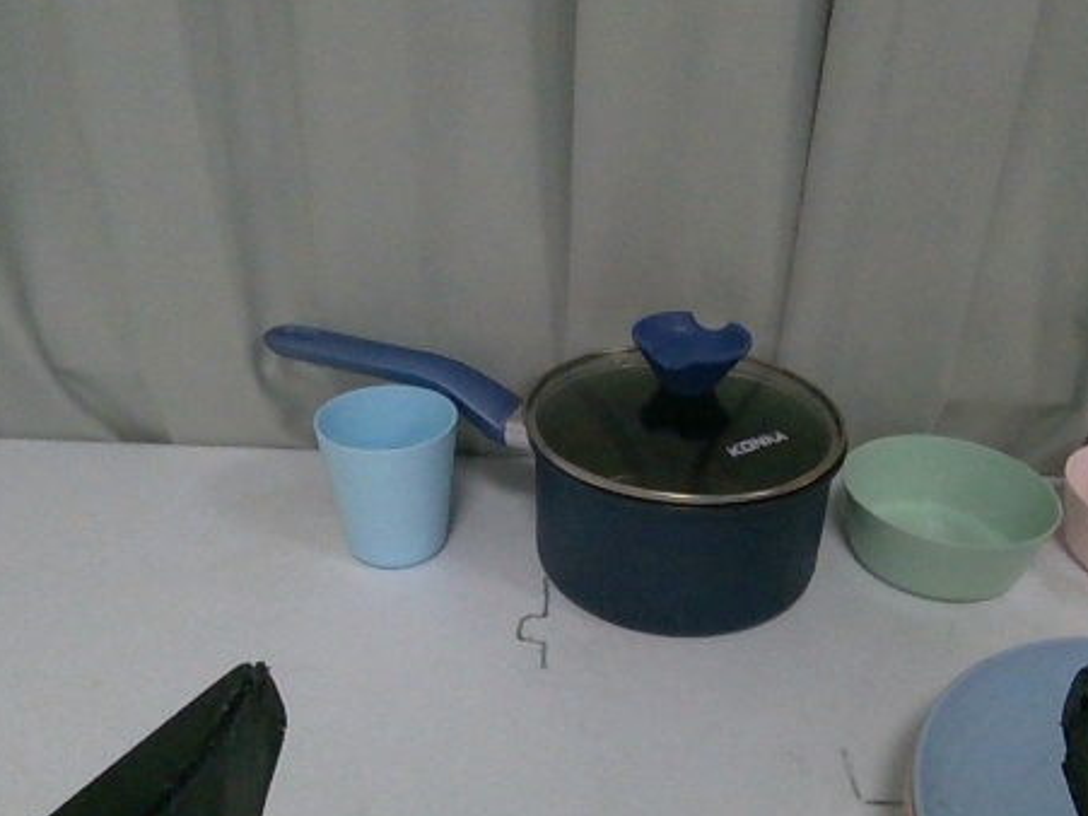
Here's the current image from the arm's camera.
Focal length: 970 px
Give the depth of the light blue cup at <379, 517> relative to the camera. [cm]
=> 52.6 cm
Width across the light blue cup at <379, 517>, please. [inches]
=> 2.6 in
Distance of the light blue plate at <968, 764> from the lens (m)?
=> 0.408 m
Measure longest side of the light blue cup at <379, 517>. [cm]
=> 10.4 cm
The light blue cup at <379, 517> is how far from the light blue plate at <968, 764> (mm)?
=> 313 mm
